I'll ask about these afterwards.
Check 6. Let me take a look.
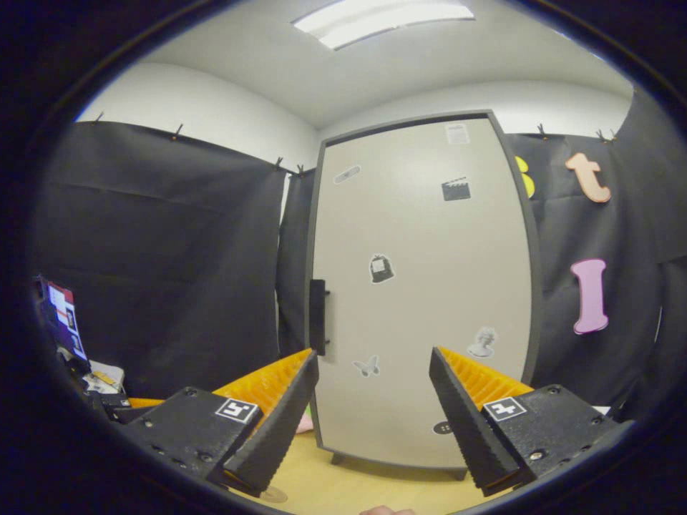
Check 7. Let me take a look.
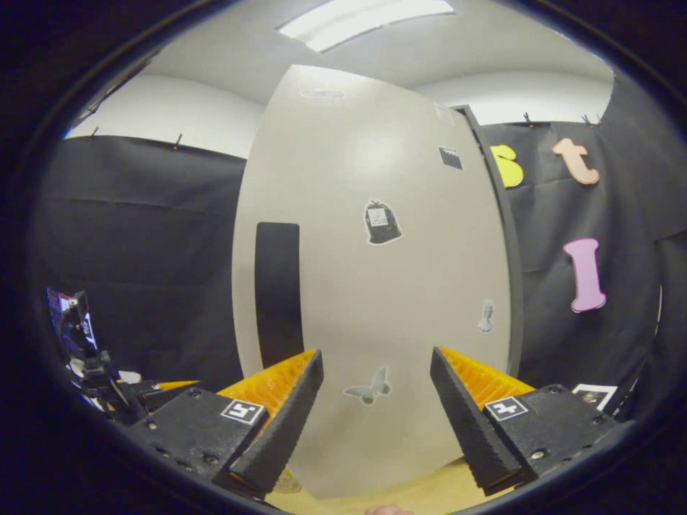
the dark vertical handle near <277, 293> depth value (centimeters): 17.9
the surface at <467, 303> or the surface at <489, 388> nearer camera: surface at <489, 388>
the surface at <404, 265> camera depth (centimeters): 22.6
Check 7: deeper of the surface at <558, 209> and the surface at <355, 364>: surface at <558, 209>
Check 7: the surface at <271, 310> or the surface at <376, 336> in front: surface at <271, 310>
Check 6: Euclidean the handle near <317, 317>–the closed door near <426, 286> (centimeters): 21.4
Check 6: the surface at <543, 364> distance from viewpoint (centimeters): 51.0
